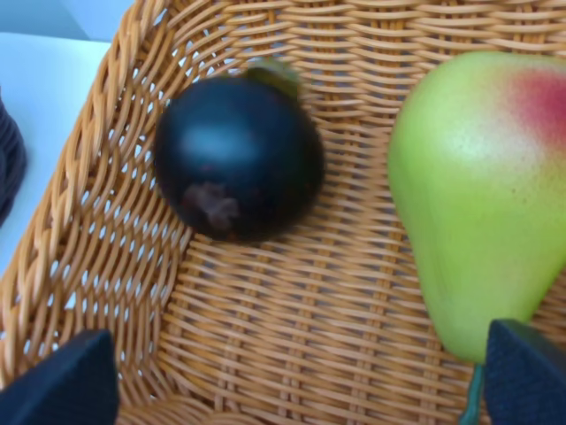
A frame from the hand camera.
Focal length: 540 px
* **camera-to-green-red pear @ (483, 195) distance:** 16.0 cm
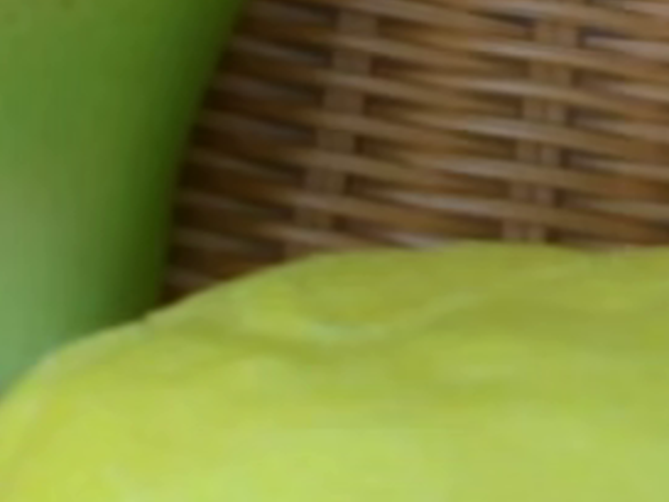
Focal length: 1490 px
* **camera-to-spot at (520, 126) distance:** 19.4 cm
